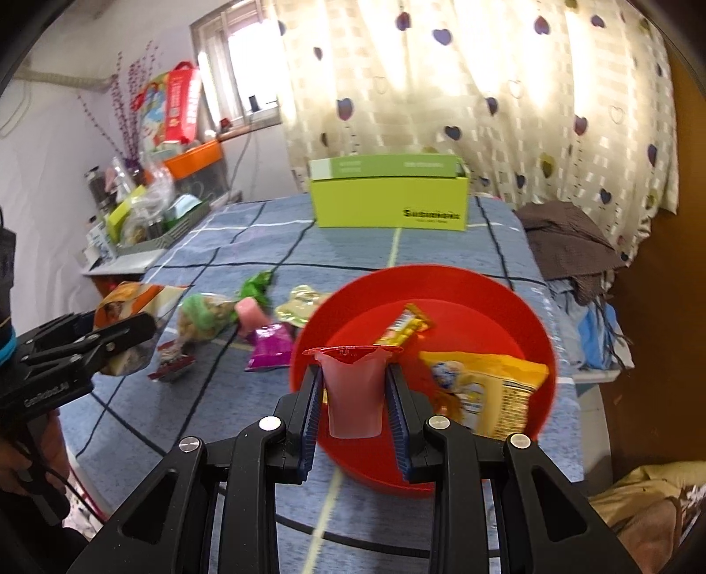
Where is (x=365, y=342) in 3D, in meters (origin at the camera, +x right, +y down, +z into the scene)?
(0.013, 0.043, 0.271)

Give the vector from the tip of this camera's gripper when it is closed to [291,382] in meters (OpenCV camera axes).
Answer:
(-0.047, 0.025, 0.064)

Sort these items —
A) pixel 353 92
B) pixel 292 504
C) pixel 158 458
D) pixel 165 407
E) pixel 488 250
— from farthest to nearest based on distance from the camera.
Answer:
pixel 353 92, pixel 488 250, pixel 165 407, pixel 158 458, pixel 292 504

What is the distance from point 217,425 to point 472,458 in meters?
0.249

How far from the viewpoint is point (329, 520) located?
0.504ft

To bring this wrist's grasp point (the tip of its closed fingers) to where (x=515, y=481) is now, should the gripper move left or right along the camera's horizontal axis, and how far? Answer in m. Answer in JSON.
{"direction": "right", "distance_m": 0.042}

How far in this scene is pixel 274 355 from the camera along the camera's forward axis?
9.80 inches

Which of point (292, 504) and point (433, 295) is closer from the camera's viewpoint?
point (292, 504)

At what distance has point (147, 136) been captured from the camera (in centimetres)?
59.0

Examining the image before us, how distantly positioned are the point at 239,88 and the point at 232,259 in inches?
27.15

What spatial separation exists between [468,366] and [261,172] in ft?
3.066

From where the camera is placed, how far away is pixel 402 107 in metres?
0.594

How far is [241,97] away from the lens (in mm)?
671

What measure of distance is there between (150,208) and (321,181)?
54.5 cm

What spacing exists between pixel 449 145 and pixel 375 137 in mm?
197

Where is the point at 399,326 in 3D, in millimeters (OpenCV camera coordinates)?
(45, 24, 251)

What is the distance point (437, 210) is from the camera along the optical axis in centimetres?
41.4

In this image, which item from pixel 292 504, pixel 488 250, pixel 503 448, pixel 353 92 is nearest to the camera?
pixel 503 448

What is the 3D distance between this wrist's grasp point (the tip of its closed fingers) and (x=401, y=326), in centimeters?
13.0

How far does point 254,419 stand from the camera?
0.229m

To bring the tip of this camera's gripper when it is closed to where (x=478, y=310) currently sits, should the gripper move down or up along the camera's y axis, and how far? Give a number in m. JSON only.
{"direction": "up", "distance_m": 0.025}

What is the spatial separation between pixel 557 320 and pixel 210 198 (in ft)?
3.320

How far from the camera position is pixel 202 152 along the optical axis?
70.0cm

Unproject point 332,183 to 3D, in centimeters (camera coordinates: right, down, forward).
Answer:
(-3.4, -19.7, 42.9)

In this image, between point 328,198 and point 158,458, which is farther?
point 328,198

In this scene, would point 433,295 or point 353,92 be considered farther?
point 353,92

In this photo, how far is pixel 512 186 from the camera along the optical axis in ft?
2.068
